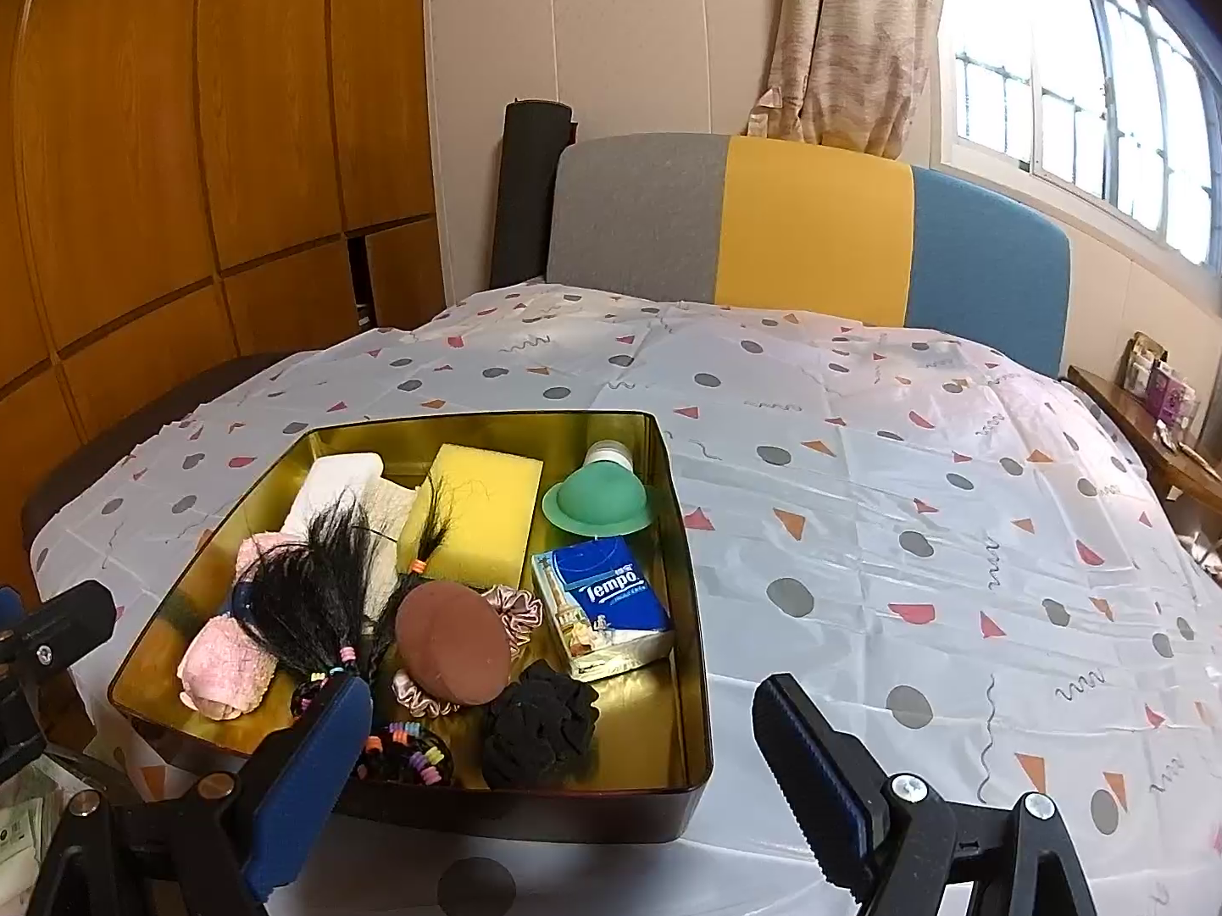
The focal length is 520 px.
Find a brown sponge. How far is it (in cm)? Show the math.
Location: (448, 633)
Opposite edges: (404, 662), (503, 625)
Size in pixels = sqrt((503 - 404)^2 + (662 - 625)^2) = 106 px
True size: about 4.5 cm
Depth = focal length * true size / size in pixels = 520 * 4.5 / 106 = 22.1 cm
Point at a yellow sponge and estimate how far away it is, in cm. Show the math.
Location: (486, 491)
Opposite edges: (413, 504), (530, 528)
Size in pixels = sqrt((530 - 413)^2 + (528 - 504)^2) = 119 px
True size: about 6.7 cm
Depth = focal length * true size / size in pixels = 520 * 6.7 / 119 = 29.3 cm
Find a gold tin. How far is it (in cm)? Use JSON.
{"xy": [618, 808], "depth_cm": 15.4}
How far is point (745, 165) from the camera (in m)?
0.777
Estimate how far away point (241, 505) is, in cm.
30.1
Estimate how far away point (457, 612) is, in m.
0.211
